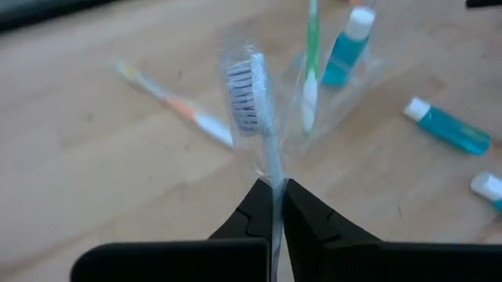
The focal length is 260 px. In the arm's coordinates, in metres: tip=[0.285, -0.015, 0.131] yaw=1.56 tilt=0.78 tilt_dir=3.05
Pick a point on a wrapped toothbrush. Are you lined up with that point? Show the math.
Wrapped toothbrush: at (252, 103)
Going straight down, the gripper lands at: (252, 226)
Offset right in the picture ≈ -0.011 m
Offset up in the picture ≈ 0.033 m
Picture right, in the arm's axes = (cos(yaw), sin(yaw)) = (cos(1.56), sin(1.56)) = (0.011, 1.000)
Picture up, in the arm's axes = (-sin(yaw), cos(yaw)) = (-1.000, 0.011)
Move = offset right × picture right + offset up × picture up = -0.011 × (0.011, 1.000) + 0.033 × (-1.000, 0.011) = (-0.033, -0.011) m
New position = tip + move = (0.285, -0.015) + (-0.033, -0.011) = (0.252, -0.026) m
Length of the move = √((-0.033)² + (-0.011)²) = 0.035 m
Lined up (within 0.02 m)? 0.035 ≥ 0.02, so no
